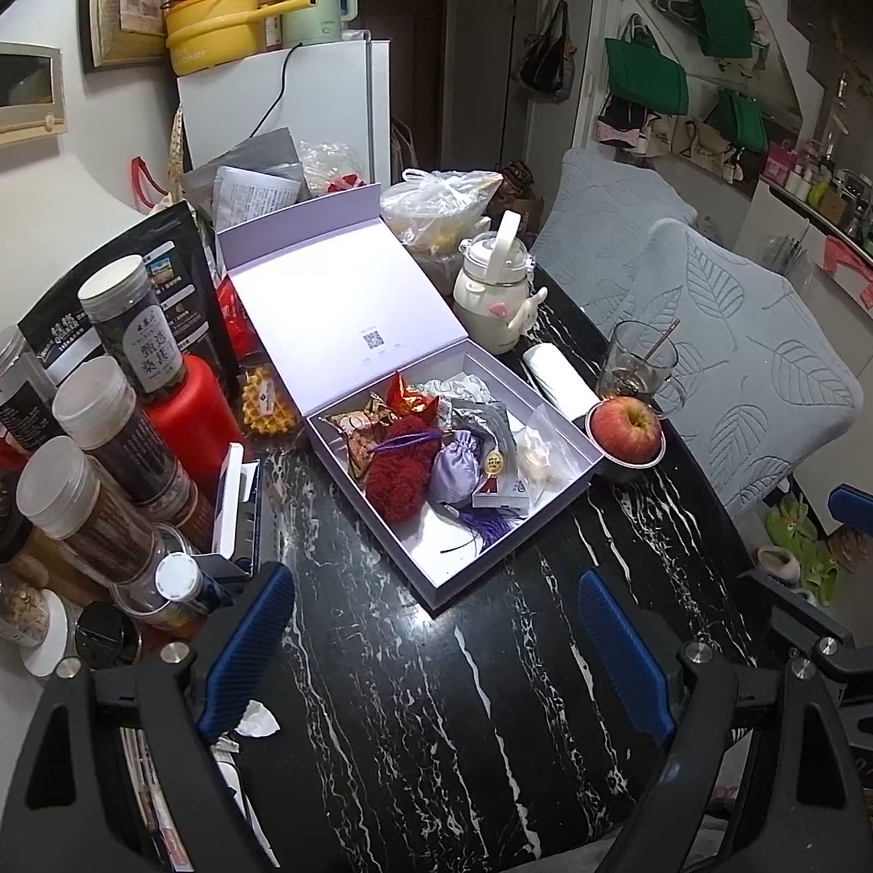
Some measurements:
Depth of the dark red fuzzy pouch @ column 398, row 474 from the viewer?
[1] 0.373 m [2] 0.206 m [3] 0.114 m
1
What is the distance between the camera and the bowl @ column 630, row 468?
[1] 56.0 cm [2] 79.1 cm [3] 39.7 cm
3
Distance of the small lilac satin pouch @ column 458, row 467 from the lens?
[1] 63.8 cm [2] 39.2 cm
2
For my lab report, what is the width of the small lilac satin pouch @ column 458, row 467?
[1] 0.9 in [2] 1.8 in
2
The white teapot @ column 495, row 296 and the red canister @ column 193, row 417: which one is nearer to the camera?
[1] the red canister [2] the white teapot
1
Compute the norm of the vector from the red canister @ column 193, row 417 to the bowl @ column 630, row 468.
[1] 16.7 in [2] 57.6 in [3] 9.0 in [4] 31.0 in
1
